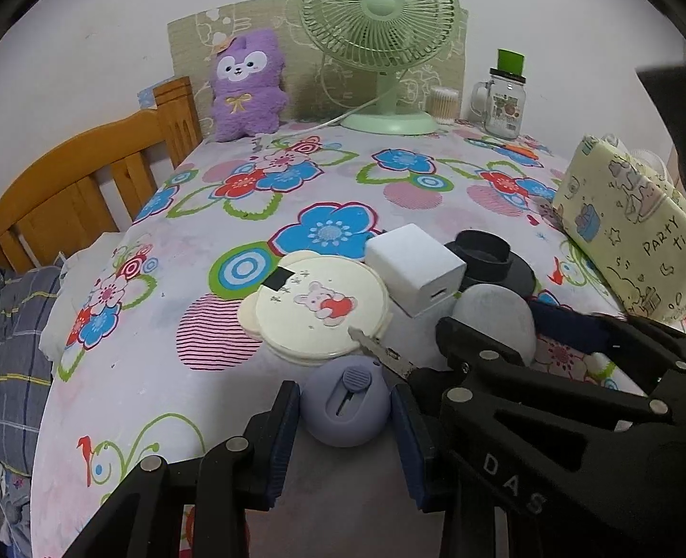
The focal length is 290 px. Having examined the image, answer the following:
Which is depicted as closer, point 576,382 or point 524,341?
point 576,382

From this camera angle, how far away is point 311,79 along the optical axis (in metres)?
0.48

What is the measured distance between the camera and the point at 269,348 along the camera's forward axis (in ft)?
0.47

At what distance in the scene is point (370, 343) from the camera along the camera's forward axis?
0.14 meters

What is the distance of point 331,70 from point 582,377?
606mm

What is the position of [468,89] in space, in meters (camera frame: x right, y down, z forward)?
(0.273, -0.431, 0.510)

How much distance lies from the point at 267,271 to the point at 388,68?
353 mm

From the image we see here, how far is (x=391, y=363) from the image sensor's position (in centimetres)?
12.9

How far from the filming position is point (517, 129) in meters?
0.44

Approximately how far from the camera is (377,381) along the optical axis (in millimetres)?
115

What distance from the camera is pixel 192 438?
10.7 cm

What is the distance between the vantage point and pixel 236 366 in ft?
0.45

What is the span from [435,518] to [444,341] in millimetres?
77

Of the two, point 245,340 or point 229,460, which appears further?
point 245,340

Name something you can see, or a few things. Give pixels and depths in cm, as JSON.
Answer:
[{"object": "cream bear-eared disc", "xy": [316, 310], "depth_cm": 15.0}, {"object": "floral desk", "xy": [149, 362], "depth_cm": 13.7}, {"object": "lilac round gadget", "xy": [345, 400], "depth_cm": 11.1}, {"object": "key", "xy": [380, 350], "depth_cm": 13.2}]

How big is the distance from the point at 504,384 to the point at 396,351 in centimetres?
6.9

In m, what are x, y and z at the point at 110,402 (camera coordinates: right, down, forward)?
(-0.132, 0.065, 0.116)

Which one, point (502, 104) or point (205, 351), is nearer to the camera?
point (205, 351)
